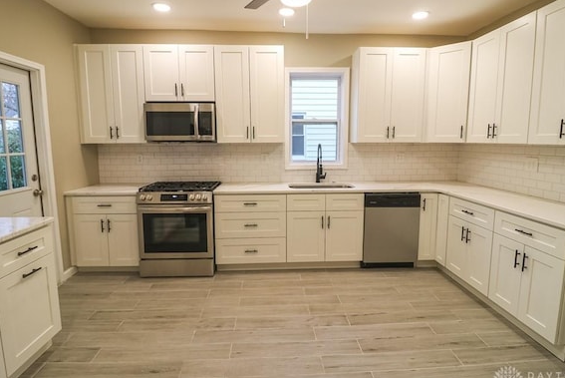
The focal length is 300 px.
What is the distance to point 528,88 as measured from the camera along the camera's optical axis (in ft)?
8.07

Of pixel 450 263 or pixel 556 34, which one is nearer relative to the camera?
pixel 556 34

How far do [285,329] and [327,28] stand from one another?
3.17 meters

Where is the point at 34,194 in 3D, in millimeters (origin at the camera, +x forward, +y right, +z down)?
(2814, -2296, 52)

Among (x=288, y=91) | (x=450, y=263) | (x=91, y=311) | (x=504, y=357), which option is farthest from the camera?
(x=288, y=91)

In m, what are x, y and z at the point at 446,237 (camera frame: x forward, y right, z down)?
(3.17, 1.73, 0.51)

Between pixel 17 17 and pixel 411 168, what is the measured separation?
168 inches

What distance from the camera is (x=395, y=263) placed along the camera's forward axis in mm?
3460

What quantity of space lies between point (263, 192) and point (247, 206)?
0.75ft

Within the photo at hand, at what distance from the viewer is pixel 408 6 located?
285 centimetres

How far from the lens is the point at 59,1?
2.76 metres

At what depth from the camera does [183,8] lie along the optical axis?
291cm

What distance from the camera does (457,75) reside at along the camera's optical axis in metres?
3.22

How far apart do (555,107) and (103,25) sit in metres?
4.43

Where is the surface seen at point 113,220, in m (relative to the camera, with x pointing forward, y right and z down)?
(3.21, -1.79, 0.33)

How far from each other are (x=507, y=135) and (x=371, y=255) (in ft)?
5.76

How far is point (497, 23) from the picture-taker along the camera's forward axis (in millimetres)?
3196

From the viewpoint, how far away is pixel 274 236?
3.33 meters

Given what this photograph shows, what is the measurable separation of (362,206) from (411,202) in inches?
20.9

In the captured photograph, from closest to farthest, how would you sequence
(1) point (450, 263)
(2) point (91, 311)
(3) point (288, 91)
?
(2) point (91, 311)
(1) point (450, 263)
(3) point (288, 91)

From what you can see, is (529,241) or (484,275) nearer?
(529,241)

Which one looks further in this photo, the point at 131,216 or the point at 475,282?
the point at 131,216

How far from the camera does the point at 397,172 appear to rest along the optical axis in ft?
12.7
